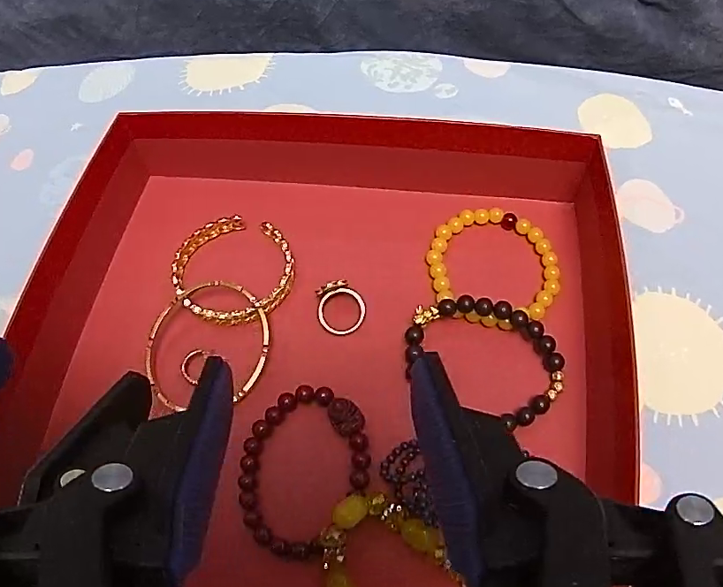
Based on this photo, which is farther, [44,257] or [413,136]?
[413,136]

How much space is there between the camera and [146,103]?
331 mm

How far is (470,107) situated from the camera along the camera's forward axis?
0.306 m

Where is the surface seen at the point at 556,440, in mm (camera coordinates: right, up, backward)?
(79, -60, -207)

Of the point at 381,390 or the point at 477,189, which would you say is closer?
the point at 381,390

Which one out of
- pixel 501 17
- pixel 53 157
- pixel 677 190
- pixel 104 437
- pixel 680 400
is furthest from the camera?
pixel 501 17

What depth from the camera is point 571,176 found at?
9.80 inches

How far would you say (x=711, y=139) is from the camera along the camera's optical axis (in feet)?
0.928

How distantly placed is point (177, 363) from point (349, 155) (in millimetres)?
128

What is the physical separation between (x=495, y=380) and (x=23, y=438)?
0.207m

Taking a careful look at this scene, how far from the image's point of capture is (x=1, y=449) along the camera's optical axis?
0.190 m

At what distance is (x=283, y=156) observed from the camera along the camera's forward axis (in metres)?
0.267

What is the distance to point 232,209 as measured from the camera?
0.911ft

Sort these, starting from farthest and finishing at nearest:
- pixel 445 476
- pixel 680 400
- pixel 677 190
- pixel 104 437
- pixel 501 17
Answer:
pixel 501 17, pixel 677 190, pixel 680 400, pixel 104 437, pixel 445 476

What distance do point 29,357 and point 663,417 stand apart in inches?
10.86

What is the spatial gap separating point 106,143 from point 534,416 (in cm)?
23.6

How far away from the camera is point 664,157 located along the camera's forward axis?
0.277m

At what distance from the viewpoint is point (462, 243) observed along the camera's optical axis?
0.258 meters

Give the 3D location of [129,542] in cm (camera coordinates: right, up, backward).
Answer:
(-3.2, -3.7, -6.8)

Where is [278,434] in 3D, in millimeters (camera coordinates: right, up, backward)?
(-33, -58, -218)

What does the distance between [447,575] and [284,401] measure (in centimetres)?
9.6

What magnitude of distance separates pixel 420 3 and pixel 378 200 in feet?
1.725

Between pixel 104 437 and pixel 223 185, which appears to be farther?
pixel 223 185
